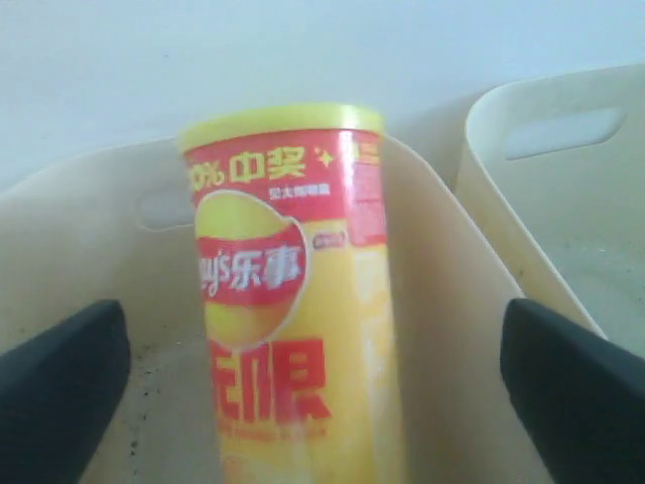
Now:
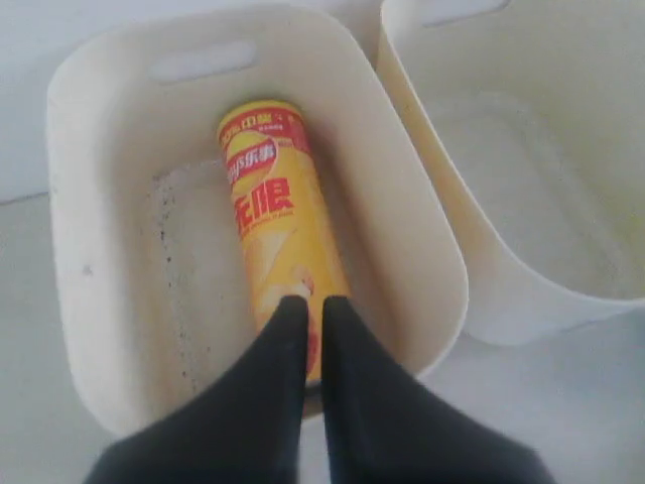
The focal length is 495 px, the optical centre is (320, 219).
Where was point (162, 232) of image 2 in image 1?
[135, 441]
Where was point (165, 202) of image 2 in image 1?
[146, 391]
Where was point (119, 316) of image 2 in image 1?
out of view
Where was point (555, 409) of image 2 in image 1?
out of view
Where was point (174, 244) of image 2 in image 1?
[150, 462]
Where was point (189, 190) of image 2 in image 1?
[182, 373]
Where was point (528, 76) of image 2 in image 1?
[638, 224]
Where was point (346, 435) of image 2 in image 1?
on the gripper
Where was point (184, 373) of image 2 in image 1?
out of view
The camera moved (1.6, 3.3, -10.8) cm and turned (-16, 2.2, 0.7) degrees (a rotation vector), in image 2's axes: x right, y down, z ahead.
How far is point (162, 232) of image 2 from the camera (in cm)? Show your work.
In image 1: (135, 441)
Lens distortion: small
Without the rotation = (135, 441) rotated by (16, -2.2, -0.7) degrees = (130, 294)
Parallax in y = 294 − 232 = 62 px
Pixels from centre = 294 − 219 = 75 px
Depth = (focal length × move down − pixels from centre × move ahead) / parallax = (495 × 3.3 − 75 × (-10.8)) / 62 = (1633.5 − (-810)) / 62 = 2443.5 / 62 = 39.4 cm
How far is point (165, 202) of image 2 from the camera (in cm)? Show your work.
In image 1: (146, 391)
Lens distortion: small
Without the rotation = (146, 391) rotated by (16, -2.2, -0.7) degrees = (136, 250)
Parallax in y = 250 − 202 = 48 px
Pixels from centre = 250 − 219 = 31 px
Depth = (focal length × move down − pixels from centre × move ahead) / parallax = (495 × 3.3 − 31 × (-10.8)) / 48 = (1633.5 − (-334.8)) / 48 = 1968.3 / 48 = 41.0 cm
